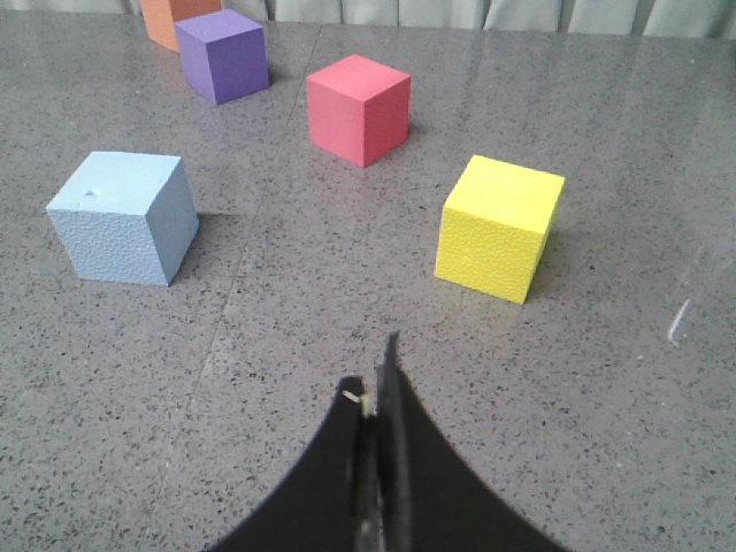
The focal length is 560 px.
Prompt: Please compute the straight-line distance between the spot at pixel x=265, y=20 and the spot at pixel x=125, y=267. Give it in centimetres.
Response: 45.0

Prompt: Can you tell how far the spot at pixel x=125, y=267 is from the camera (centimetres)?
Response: 35.8

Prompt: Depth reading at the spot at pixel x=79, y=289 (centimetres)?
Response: 36.4

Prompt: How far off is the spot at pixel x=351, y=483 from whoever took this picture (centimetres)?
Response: 7.7

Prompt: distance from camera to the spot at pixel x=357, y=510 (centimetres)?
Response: 6.9

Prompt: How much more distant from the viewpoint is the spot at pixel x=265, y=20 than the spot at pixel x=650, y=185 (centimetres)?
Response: 24.0

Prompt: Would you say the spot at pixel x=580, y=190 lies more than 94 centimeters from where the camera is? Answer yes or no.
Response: no

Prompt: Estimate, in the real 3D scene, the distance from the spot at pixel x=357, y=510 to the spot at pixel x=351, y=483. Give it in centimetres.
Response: 0.7

